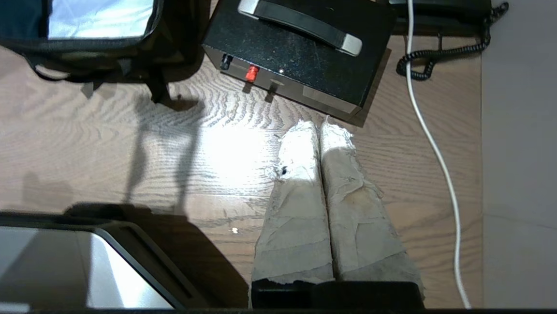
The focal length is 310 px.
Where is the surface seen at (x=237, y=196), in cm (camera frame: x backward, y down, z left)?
(-61.7, 7.8, 8.0)

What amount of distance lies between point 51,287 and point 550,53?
2.423ft

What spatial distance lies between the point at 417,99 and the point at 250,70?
348 mm

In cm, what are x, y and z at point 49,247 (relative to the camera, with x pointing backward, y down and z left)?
(-36.5, 10.2, 26.0)

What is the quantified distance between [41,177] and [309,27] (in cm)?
58.5

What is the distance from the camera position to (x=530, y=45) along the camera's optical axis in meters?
0.487

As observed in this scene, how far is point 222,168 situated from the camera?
2.038 ft

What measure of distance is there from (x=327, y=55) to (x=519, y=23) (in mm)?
349

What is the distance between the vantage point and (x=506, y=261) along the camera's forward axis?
0.536 m

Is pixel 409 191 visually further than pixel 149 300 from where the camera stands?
Yes

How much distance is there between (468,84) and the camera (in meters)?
0.616

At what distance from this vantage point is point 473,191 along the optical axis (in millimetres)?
609

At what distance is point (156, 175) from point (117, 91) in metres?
0.188

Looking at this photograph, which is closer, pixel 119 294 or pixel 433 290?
pixel 119 294

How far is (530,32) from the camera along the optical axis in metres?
0.488

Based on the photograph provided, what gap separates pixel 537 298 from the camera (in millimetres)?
467

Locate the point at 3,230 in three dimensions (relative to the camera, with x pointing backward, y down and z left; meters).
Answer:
(-0.365, 0.083, 0.310)

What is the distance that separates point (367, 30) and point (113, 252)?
46.1 centimetres

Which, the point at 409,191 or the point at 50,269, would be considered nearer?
the point at 50,269

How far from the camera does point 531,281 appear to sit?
479 mm

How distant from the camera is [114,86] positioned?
2.090 feet
